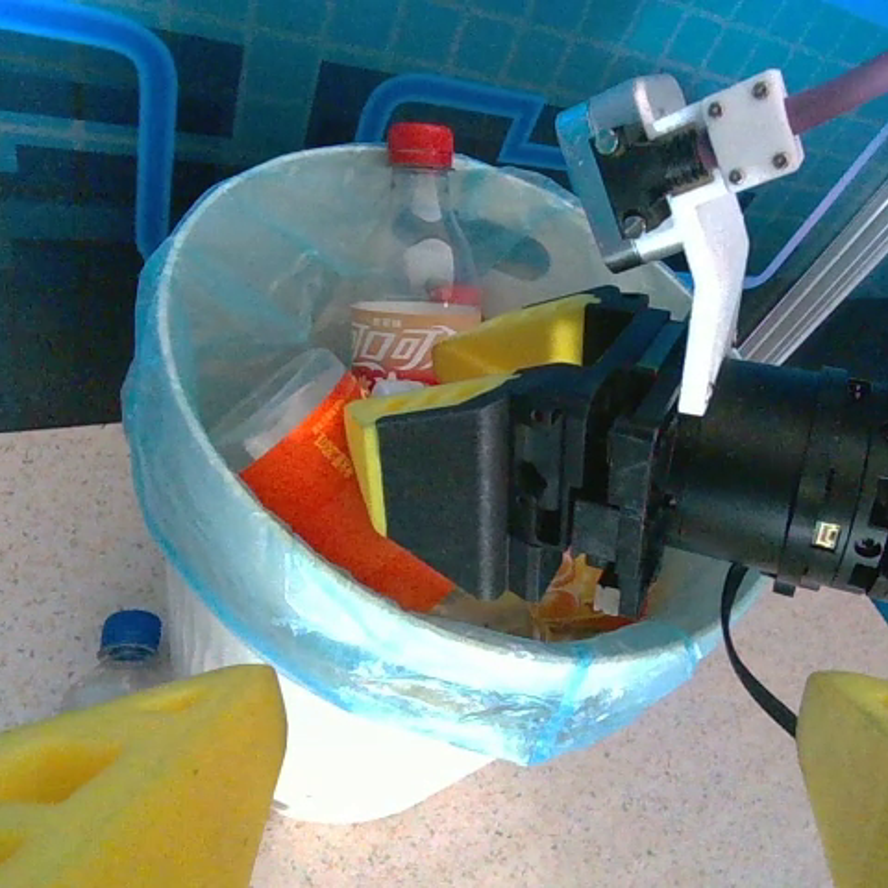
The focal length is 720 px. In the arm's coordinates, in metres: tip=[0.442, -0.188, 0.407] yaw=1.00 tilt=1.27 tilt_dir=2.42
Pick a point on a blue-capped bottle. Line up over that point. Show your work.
Blue-capped bottle: pixel (132, 665)
Spot straight below the gripper: below the image
Gap right in the image ≈ -0.087 m
Gap up in the image ≈ 0.144 m
Image right, in the arm's axes = (cos(yaw), sin(yaw)) = (cos(1.00), sin(1.00)) = (0.540, 0.841)
Image up, in the arm's axes = (-sin(yaw), cos(yaw)) = (-0.841, 0.540)
Move = gap right * image right + gap up * image up = -0.087 * (0.540, 0.841) + 0.144 * (-0.841, 0.540) = (-0.168, 0.005) m
New position = tip + move = (0.442, -0.188) + (-0.168, 0.005) = (0.274, -0.183) m
Distance to move = sqrt((-0.168)^2 + 0.005^2) = 0.168 m
Lined up before the move (within 0.02 m)? 0.168 >= 0.02, so no
